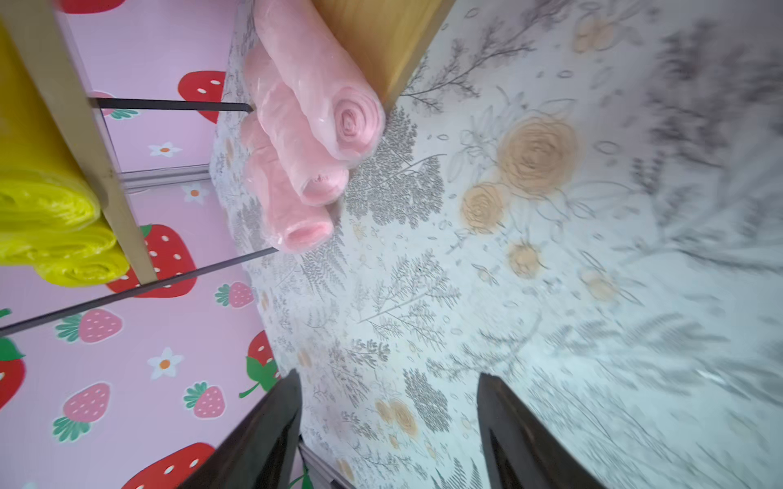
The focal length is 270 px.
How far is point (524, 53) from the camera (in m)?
0.138
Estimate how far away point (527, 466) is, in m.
0.070
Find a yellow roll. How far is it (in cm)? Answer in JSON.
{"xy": [99, 269], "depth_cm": 21.2}
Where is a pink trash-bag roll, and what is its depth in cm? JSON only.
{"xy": [319, 70], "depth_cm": 17.9}
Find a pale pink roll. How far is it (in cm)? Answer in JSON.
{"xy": [316, 172], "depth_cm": 22.4}
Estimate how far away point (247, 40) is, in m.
0.354
